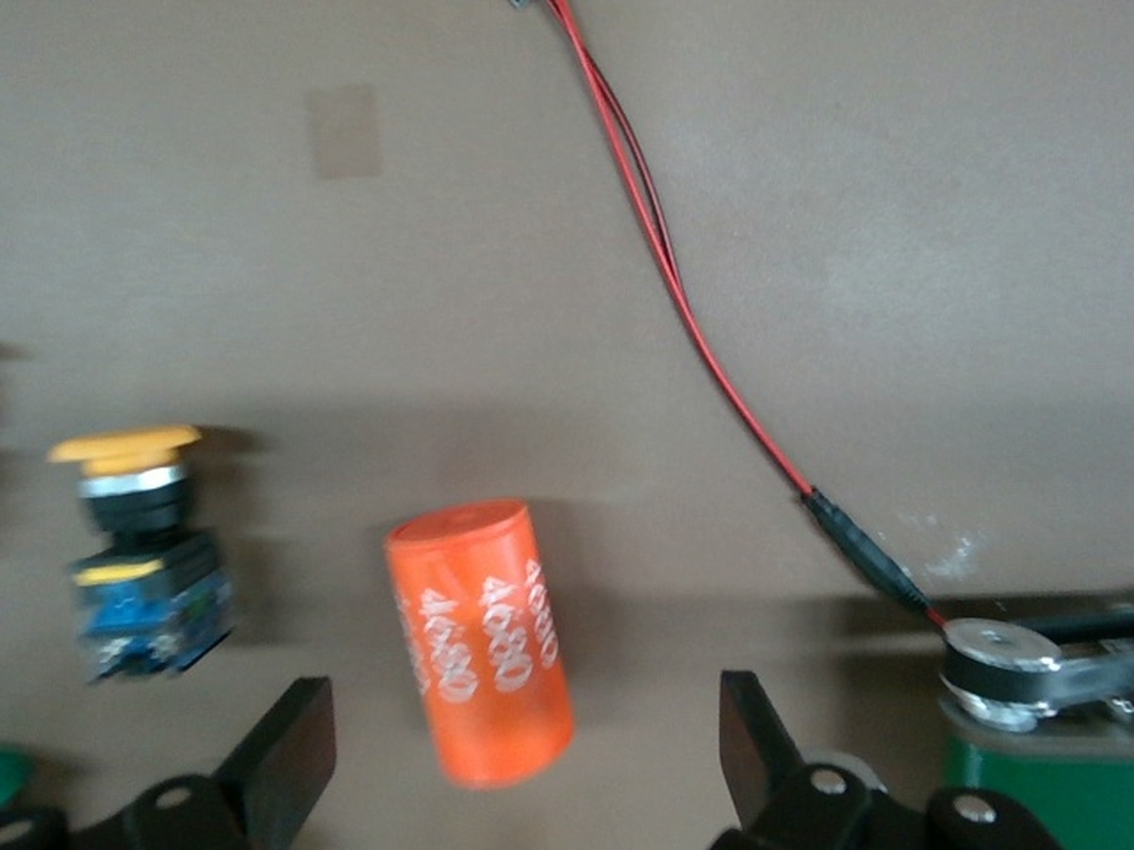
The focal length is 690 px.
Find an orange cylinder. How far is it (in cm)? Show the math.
Pixel: (482, 640)
Opposite edges: (411, 662), (554, 629)
Span in pixels = sqrt((554 - 411)**2 + (662 - 629)**2) = 147 px
Actual span ~ 4.6 cm
Depth = focal length * actual span / span in pixels = 690 * 4.6 / 147 = 21.6 cm
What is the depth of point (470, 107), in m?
0.226
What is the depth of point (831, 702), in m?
0.253
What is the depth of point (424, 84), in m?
0.225
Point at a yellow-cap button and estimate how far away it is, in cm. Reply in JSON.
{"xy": [139, 553], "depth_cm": 21.5}
